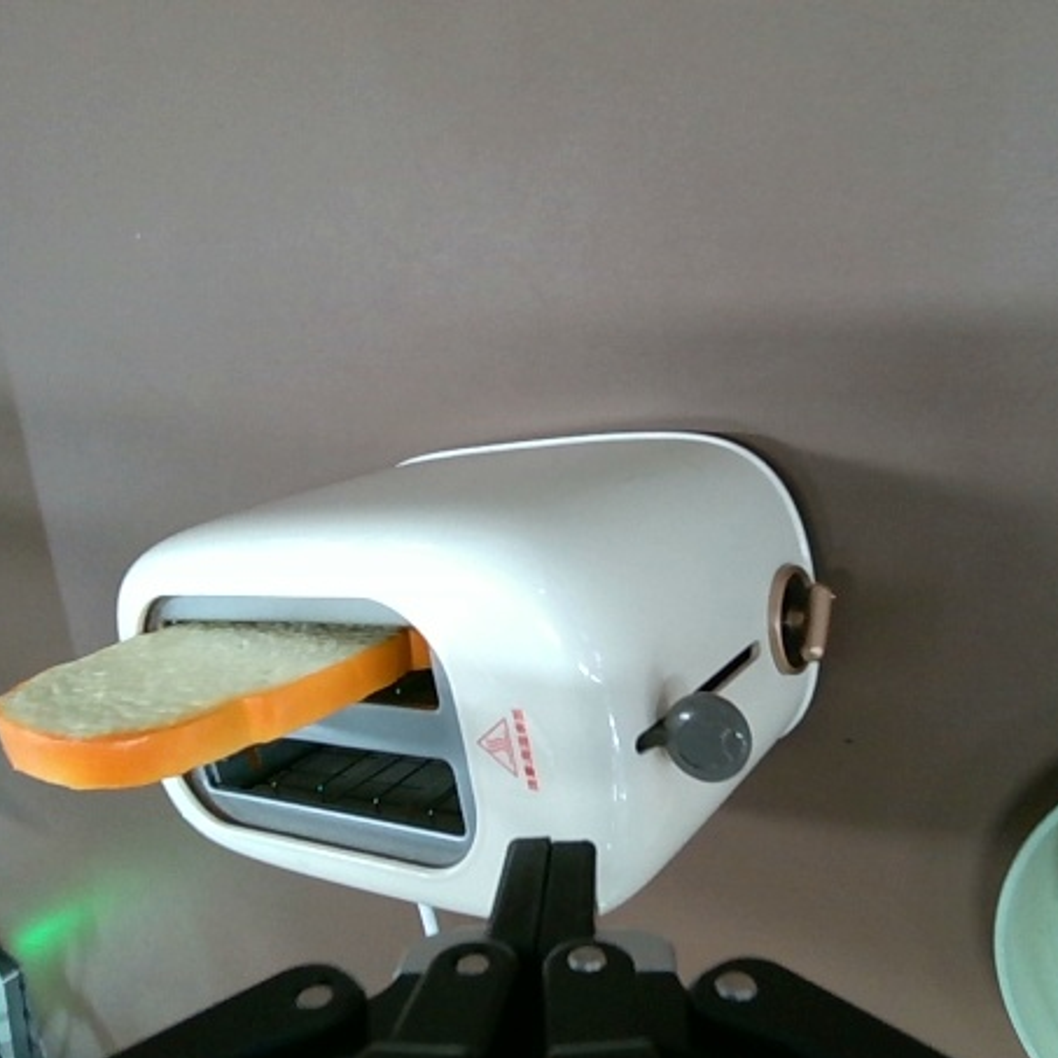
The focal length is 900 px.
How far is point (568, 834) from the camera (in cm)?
24.4
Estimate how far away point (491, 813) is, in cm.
25.6
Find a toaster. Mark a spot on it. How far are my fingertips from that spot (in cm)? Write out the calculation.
Where the fingertips would meet: at (561, 871), depth ≈ 15.5 cm
Toaster: at (615, 606), depth ≈ 24.4 cm
Ahead = object depth − fingertip depth = 24.4 − 15.5 = 8.9 cm
Right of the fingertips ≈ 0.9 cm
Down from the fingertips ≈ -4.2 cm
Total distance = √(ahead² + right² + down²) = √(8.9² + 0.9² + (-4.2)²) = 9.9 cm
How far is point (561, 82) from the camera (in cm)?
36.1
